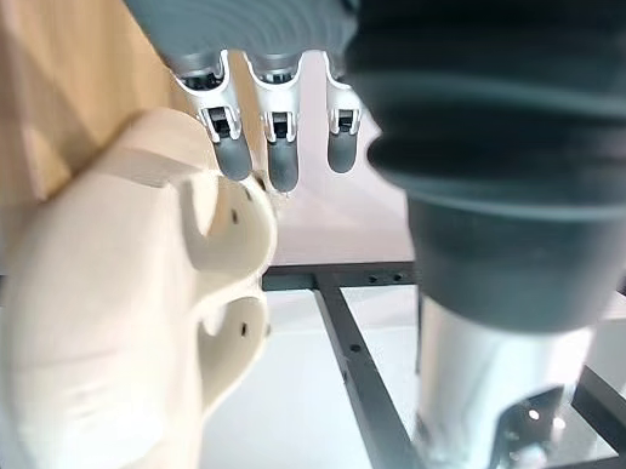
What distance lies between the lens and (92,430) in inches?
3.59

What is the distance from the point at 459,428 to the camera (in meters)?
0.086

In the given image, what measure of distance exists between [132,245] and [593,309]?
11.1 centimetres

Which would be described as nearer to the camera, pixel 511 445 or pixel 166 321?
pixel 511 445

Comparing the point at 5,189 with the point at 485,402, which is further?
the point at 5,189

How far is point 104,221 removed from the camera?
4.19 inches

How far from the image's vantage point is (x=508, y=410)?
0.261 feet

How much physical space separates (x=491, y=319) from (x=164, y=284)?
94mm

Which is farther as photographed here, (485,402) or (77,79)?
(77,79)

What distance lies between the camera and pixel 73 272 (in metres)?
0.095

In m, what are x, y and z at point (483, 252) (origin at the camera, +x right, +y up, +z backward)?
(0.027, -0.003, -0.060)

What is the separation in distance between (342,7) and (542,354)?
0.071 meters

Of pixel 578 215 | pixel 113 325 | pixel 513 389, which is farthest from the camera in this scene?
pixel 113 325

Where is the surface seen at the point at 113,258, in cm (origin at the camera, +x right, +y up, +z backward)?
(-5.7, -0.7, -10.2)

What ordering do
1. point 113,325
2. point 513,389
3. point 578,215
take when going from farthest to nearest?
point 113,325 → point 513,389 → point 578,215

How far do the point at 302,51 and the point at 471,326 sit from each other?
65mm

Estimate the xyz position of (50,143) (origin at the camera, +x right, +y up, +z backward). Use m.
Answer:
(-0.079, 0.027, -0.107)

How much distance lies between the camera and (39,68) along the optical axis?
0.102 meters

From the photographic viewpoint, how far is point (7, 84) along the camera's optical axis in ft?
0.302

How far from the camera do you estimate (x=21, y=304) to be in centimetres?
8.6

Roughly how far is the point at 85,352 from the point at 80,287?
0.66 inches

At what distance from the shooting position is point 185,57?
80 mm

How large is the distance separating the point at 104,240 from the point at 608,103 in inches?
4.49
